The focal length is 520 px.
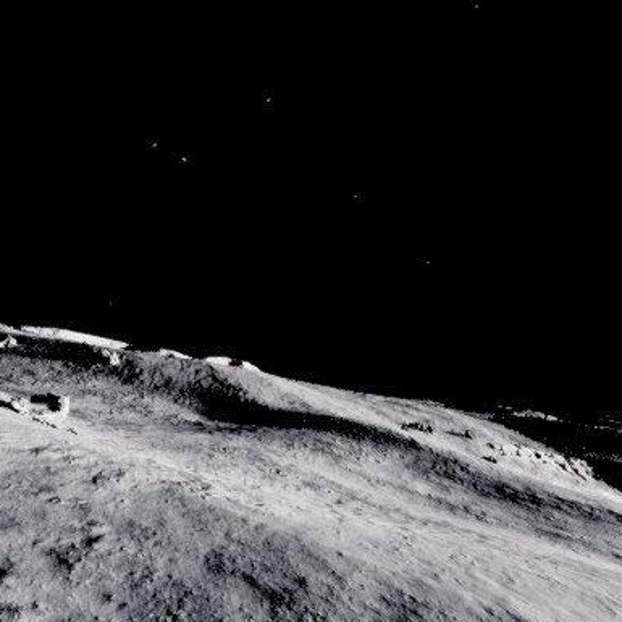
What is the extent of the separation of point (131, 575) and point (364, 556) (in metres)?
6.20

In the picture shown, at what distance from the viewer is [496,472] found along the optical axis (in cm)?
7282

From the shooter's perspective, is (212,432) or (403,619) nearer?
(403,619)

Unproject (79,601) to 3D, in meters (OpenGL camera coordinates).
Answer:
(-3.97, -5.15, -8.99)

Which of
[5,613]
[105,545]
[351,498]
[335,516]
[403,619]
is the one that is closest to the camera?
[5,613]

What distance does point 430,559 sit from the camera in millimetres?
15123

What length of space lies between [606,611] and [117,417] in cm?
7164

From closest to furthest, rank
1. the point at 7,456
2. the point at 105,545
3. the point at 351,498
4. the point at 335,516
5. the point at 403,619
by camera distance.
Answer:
the point at 403,619, the point at 105,545, the point at 7,456, the point at 335,516, the point at 351,498

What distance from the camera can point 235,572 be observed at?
11.1 meters

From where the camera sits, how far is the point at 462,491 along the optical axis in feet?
193

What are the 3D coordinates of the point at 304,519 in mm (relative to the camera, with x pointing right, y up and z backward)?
(-150, -7172, -16979)

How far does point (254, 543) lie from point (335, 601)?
313cm

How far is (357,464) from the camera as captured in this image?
61.6 m

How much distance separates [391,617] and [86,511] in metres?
7.81

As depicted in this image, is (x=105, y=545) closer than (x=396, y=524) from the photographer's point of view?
Yes

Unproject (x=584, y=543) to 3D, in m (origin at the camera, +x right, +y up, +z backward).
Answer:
(24.11, -20.79, -42.15)

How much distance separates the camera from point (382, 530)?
18.4m

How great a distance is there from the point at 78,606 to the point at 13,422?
13.2 m

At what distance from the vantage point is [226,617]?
9240mm

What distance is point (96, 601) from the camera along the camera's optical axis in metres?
9.08

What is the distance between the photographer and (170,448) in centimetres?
4296

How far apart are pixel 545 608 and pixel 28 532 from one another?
41.3 feet

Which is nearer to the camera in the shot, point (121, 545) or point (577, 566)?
point (121, 545)
